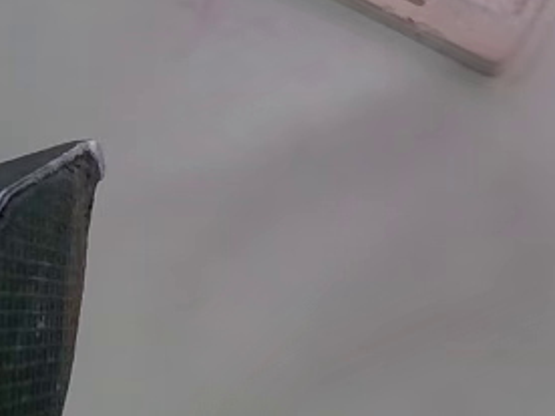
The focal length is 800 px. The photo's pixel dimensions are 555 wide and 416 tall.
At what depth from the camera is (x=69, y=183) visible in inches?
3.62

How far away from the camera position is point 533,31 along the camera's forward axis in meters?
0.233

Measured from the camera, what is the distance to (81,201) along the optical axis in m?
0.098

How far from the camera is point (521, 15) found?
235mm

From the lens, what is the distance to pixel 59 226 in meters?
0.089

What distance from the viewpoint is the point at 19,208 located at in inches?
3.06

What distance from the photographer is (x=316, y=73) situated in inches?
9.09
